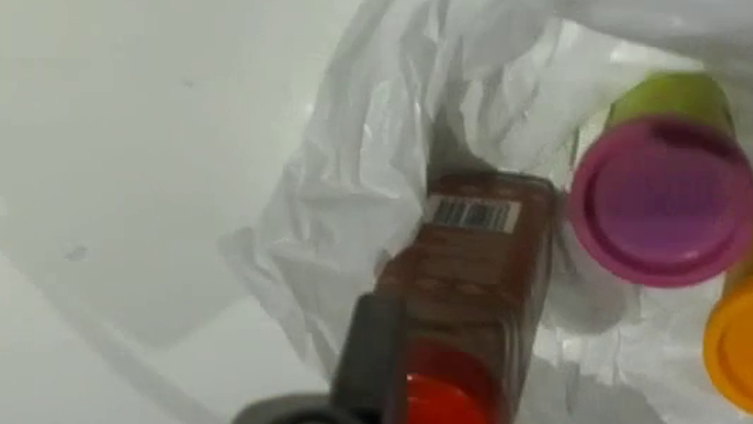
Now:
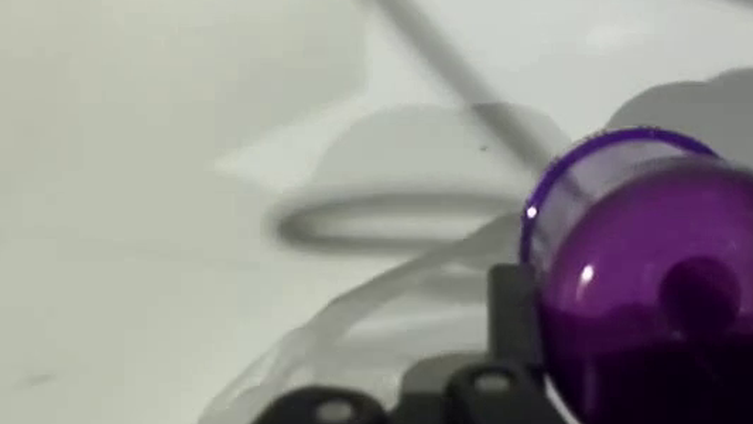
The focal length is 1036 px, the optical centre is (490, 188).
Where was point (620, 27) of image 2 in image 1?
out of view
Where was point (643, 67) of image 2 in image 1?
out of view
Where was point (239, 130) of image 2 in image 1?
out of view
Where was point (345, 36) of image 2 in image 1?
out of view
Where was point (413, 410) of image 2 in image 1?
on the gripper
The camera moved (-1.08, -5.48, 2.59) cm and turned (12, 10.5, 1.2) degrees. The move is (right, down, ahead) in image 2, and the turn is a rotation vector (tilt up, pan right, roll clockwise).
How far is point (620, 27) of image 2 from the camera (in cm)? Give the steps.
Match in image 1: out of view, so can't triangulate
Estimated depth ≈ 25.3 cm
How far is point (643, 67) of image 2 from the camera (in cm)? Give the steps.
Match in image 1: out of view, so can't triangulate
Estimated depth ≈ 25.6 cm
